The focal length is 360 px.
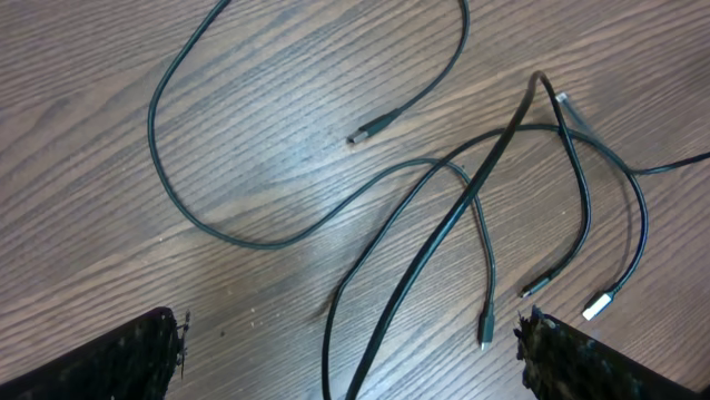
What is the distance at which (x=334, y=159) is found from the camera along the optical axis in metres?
0.295

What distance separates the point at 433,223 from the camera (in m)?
0.309

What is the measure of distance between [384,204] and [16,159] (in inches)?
10.70

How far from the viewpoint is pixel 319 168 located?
0.961 feet

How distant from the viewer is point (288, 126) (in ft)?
0.950

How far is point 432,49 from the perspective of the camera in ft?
1.023

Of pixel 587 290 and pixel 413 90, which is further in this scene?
pixel 587 290

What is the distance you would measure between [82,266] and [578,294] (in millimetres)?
413

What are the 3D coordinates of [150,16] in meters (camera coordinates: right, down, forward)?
(-0.156, -0.140, 0.274)

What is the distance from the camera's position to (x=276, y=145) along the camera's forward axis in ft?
0.944

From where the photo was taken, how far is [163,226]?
0.272m

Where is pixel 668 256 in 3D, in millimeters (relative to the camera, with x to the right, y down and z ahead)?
(306, 55, 348)

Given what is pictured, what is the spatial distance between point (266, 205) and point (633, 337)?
1.189 ft

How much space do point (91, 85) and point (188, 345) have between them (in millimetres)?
207

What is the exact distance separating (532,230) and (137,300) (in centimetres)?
33.0

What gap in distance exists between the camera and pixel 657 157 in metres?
0.349

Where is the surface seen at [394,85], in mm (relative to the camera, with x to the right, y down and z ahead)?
(33, -97, 305)

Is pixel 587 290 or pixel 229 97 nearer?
pixel 229 97

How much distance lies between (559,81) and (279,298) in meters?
0.314

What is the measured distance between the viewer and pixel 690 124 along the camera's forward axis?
0.356m

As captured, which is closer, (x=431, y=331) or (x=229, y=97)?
(x=229, y=97)
